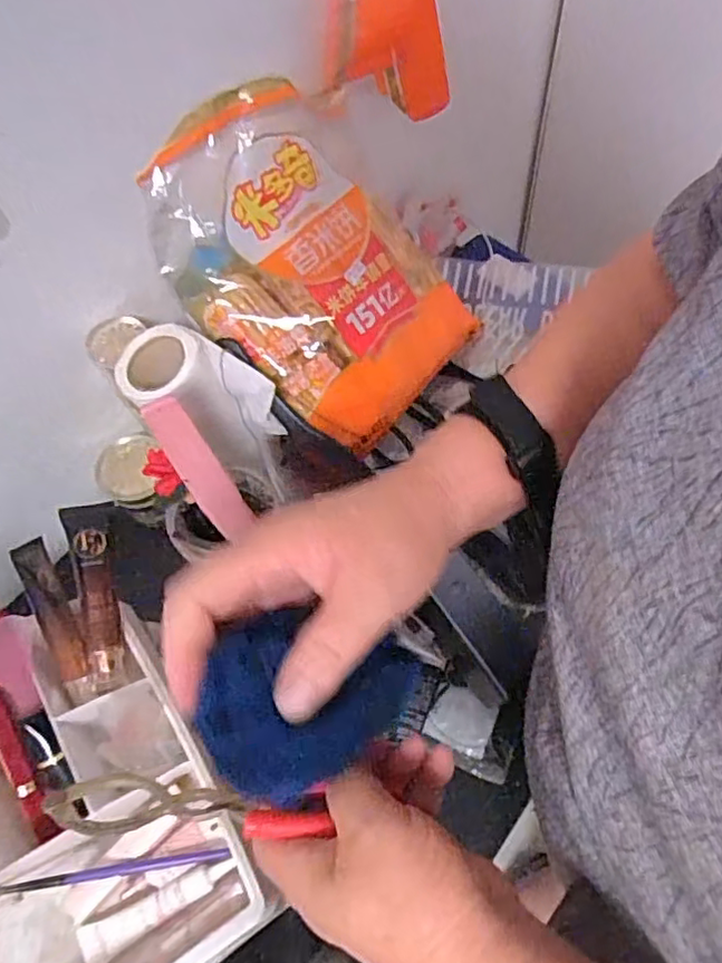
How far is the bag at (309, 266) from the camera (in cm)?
58.5
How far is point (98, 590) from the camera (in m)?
0.425
